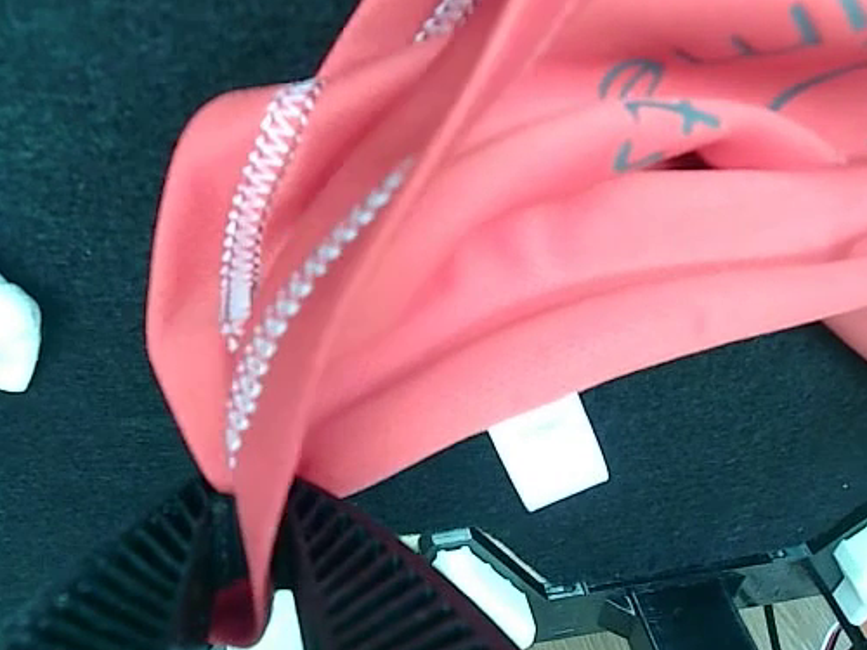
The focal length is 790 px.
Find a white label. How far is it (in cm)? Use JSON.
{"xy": [552, 451], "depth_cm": 22.8}
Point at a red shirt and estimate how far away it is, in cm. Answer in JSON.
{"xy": [517, 234], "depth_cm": 14.6}
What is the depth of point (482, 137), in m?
0.136
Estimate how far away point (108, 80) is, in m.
0.141
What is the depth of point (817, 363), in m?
0.209
